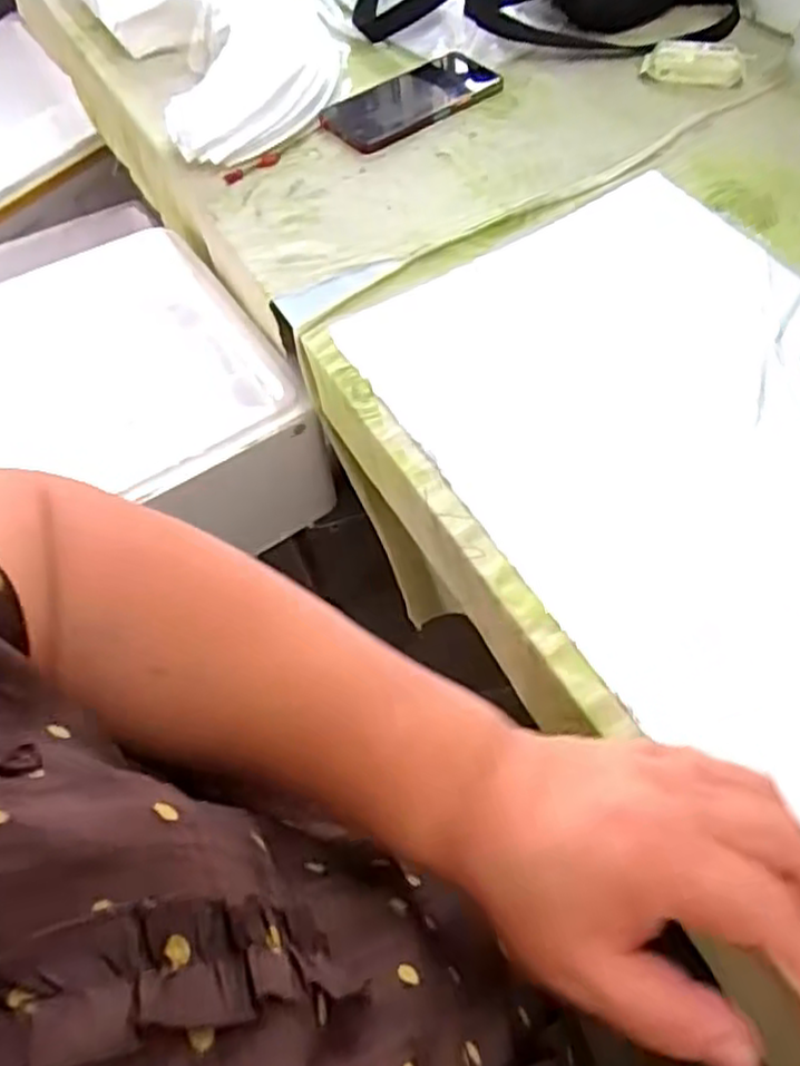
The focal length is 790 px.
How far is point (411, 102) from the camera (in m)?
0.74
